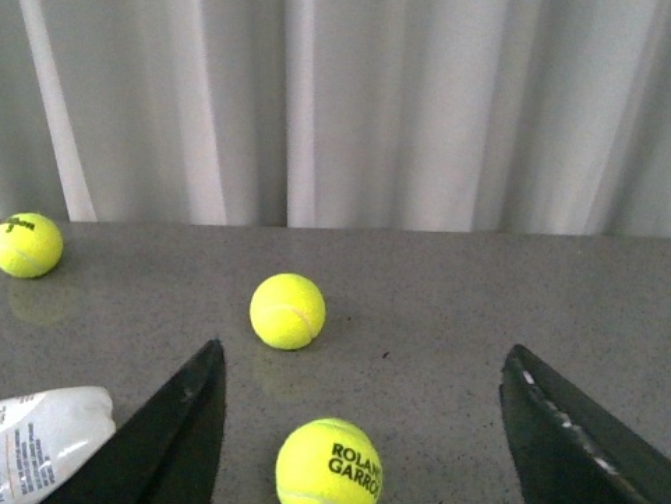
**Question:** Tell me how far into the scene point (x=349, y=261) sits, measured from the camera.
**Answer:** 64.4 cm

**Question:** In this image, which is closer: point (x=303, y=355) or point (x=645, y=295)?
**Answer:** point (x=303, y=355)

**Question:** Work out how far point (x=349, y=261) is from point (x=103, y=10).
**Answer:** 38.0 cm

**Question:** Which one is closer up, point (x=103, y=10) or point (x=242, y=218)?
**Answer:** point (x=103, y=10)

